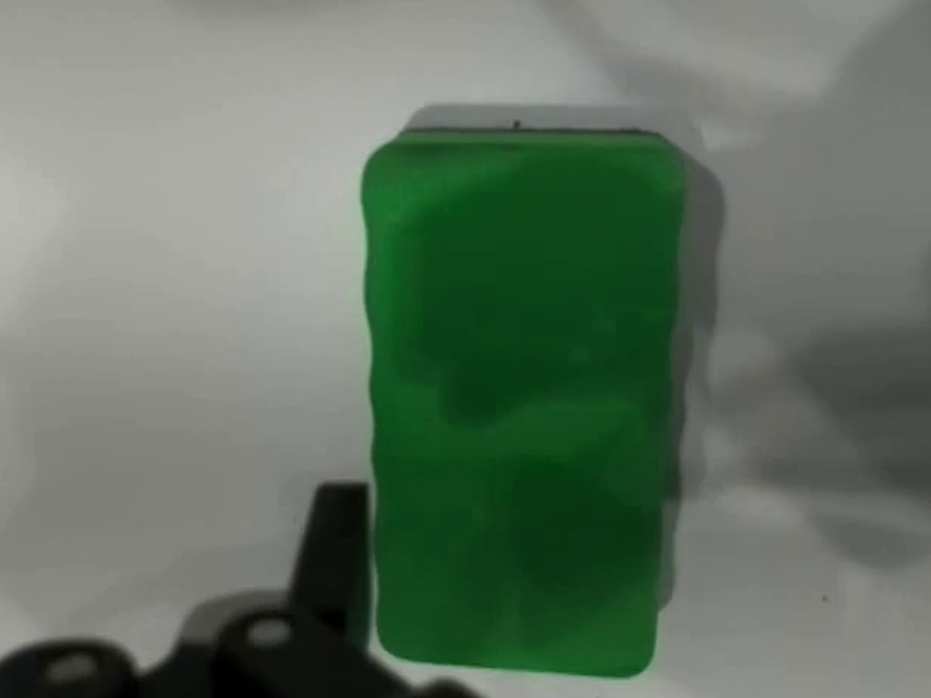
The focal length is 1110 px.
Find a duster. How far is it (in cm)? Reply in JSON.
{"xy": [523, 413], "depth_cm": 20.1}
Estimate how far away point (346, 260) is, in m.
0.21
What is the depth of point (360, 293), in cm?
21.4
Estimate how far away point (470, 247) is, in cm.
19.1
